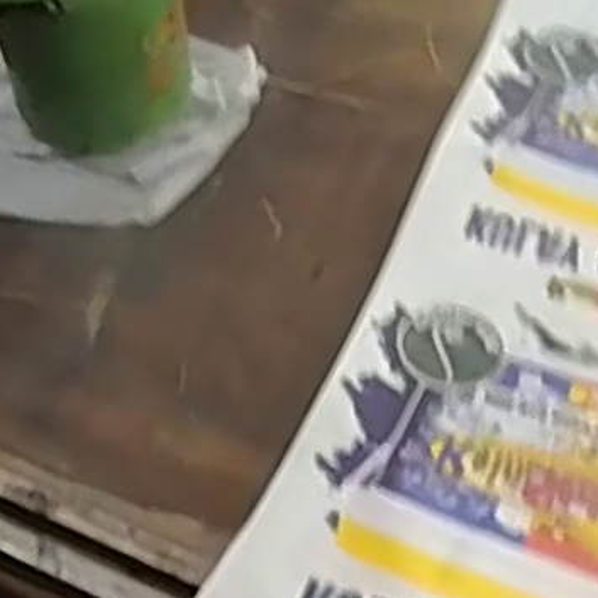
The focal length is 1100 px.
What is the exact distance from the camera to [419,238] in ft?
2.91

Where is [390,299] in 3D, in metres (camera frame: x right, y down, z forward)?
(0.068, -0.001, 0.849)

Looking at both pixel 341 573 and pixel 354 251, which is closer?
pixel 341 573

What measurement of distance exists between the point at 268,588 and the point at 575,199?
43.5cm

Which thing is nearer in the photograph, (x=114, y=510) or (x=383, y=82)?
(x=114, y=510)

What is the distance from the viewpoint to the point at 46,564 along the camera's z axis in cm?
74.7

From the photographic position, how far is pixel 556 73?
3.348 ft

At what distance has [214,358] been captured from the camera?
865 millimetres

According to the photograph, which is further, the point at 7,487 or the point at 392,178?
the point at 392,178

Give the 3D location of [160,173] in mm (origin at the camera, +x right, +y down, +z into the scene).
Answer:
(-122, -110, 960)

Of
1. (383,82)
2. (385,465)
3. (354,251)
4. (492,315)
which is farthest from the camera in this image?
(383,82)

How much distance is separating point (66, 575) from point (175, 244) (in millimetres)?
299

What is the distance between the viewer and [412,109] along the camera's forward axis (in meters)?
1.04

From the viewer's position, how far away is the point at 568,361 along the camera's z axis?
0.82 metres

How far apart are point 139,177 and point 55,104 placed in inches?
3.87

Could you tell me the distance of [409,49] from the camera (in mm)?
1086

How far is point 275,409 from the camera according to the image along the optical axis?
83.8cm

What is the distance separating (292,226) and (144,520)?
29.6cm

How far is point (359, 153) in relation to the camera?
3.294 feet

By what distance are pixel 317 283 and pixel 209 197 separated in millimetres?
128

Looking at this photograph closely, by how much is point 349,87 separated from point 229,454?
40.4 cm

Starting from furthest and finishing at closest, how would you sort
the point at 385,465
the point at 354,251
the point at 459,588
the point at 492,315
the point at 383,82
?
1. the point at 383,82
2. the point at 354,251
3. the point at 492,315
4. the point at 385,465
5. the point at 459,588

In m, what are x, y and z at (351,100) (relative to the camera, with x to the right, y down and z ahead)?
(0.049, -0.187, 1.041)
